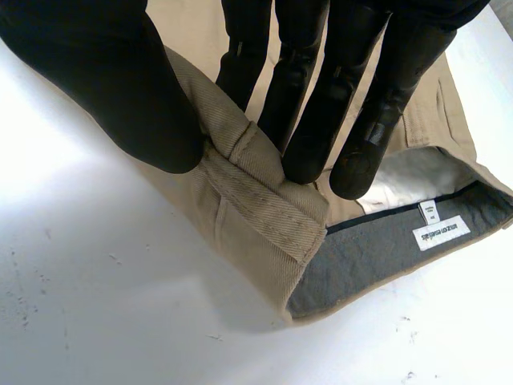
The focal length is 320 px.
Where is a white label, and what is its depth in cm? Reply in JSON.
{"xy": [442, 234], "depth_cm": 25.0}
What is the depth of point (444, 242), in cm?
24.8
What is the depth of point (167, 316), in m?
0.159
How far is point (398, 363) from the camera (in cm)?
20.2
